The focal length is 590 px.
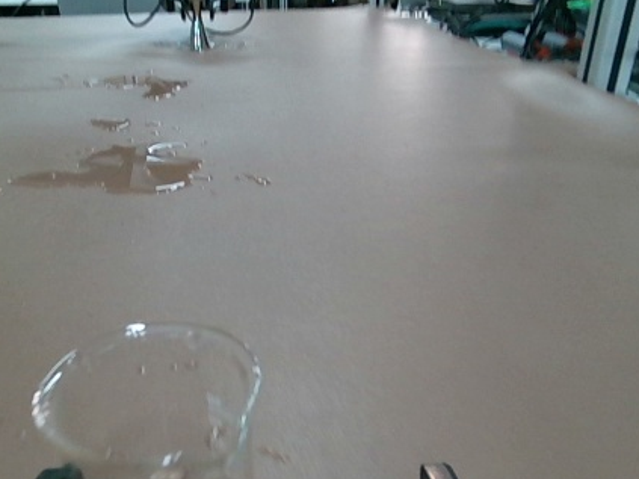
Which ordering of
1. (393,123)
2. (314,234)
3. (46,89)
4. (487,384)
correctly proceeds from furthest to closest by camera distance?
(46,89), (393,123), (314,234), (487,384)

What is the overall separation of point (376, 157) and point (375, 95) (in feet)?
0.766

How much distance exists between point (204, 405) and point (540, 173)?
33.1 cm

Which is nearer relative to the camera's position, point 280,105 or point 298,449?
point 298,449

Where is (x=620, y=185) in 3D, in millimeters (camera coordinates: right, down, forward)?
(211, -38, 422)

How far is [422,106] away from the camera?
2.093 ft

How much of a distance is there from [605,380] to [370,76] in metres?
0.627

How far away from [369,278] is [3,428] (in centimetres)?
17.6

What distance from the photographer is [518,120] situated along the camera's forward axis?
22.91 inches

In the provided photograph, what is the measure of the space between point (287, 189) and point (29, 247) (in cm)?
17.2

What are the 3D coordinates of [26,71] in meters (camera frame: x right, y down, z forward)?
(-0.427, -0.244, 0.834)

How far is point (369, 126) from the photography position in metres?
0.562

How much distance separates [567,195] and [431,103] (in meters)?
0.279

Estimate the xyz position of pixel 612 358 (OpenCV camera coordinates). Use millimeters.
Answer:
(119, 49, 241)

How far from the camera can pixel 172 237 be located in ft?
1.118

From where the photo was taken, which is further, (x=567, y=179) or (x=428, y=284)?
(x=567, y=179)

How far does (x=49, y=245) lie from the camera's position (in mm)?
329

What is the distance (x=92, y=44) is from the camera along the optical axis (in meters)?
1.095

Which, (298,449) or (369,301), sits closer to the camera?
(298,449)

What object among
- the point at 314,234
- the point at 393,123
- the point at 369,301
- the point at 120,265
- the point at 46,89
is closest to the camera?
the point at 369,301

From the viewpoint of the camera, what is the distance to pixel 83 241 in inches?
13.20

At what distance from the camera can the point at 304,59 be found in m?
0.911

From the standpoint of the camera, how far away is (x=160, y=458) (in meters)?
0.188
